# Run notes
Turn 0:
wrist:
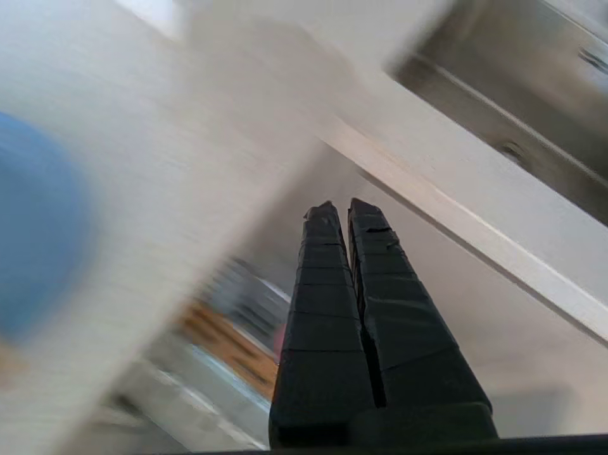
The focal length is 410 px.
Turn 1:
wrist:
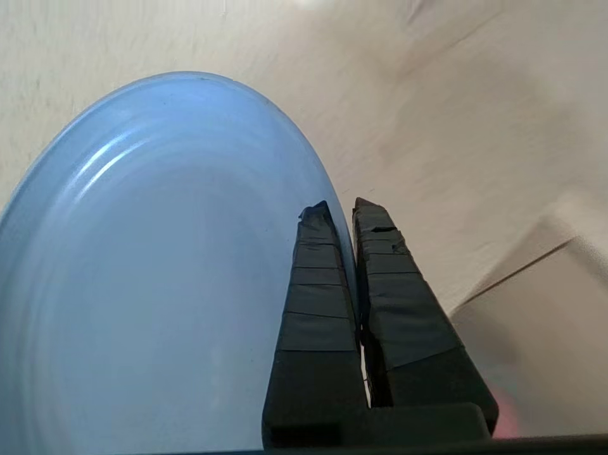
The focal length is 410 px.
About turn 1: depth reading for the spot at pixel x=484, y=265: 29.8 centimeters
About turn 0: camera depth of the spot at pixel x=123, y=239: 30.2 centimeters
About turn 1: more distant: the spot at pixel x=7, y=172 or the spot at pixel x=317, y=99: The spot at pixel x=317, y=99
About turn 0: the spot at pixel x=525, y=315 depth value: 48.6 centimeters
